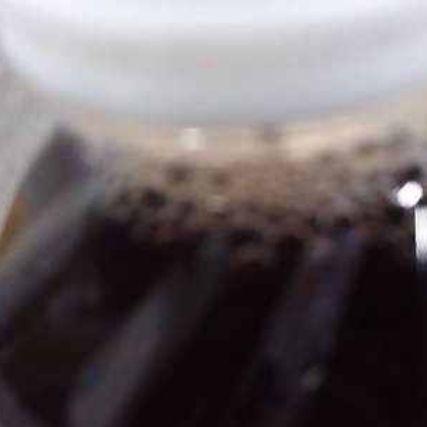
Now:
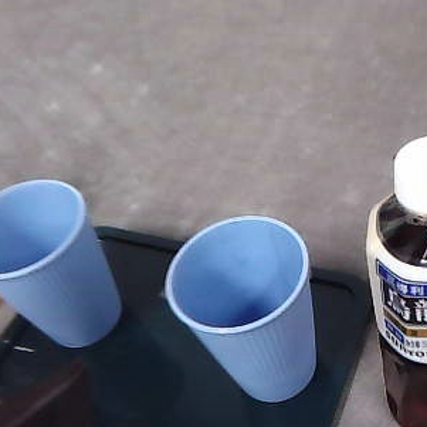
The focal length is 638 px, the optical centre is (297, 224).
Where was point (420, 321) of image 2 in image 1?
out of view
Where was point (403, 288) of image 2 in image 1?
out of view
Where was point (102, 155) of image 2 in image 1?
out of view
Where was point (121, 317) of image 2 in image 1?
out of view
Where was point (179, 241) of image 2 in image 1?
out of view
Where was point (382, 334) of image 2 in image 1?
out of view
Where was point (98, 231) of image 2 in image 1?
out of view
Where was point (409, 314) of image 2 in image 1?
out of view
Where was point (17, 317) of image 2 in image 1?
out of view
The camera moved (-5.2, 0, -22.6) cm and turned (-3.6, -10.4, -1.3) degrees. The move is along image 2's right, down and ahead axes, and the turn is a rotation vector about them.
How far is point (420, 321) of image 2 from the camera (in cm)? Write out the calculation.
Match in image 1: out of view, so can't triangulate
Estimated depth ≈ 29.2 cm
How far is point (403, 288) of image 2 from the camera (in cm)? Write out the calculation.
Match in image 1: out of view, so can't triangulate
Estimated depth ≈ 27.9 cm
